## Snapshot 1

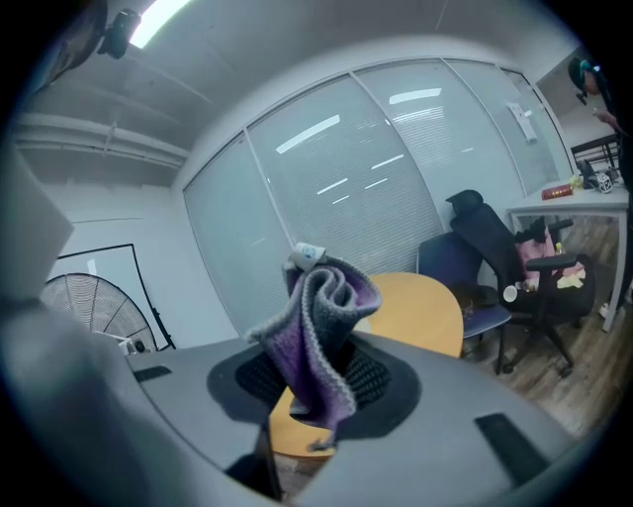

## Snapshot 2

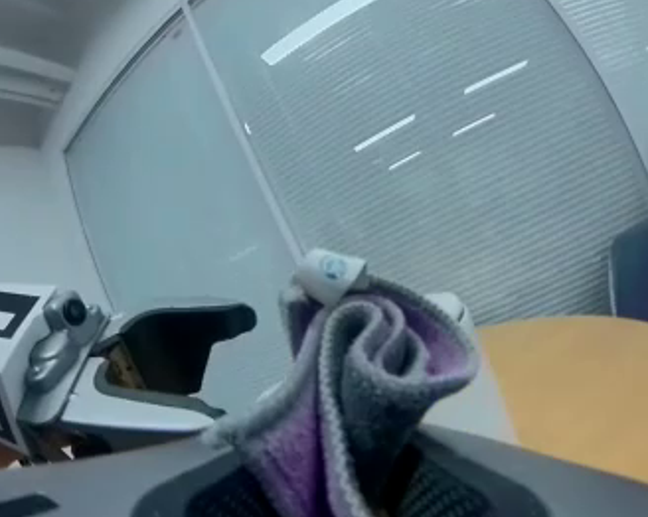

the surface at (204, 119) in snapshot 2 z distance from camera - 41.0 inches
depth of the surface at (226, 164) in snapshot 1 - 46.9 inches
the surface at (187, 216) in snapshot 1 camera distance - 54.2 inches
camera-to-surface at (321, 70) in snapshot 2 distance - 34.6 inches
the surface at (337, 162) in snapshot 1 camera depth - 39.1 inches
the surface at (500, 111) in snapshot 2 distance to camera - 28.2 inches
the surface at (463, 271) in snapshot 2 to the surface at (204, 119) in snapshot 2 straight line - 41.2 inches
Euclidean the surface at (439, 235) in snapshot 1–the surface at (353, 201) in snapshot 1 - 26.8 inches
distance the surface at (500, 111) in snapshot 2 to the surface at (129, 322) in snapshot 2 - 37.2 inches
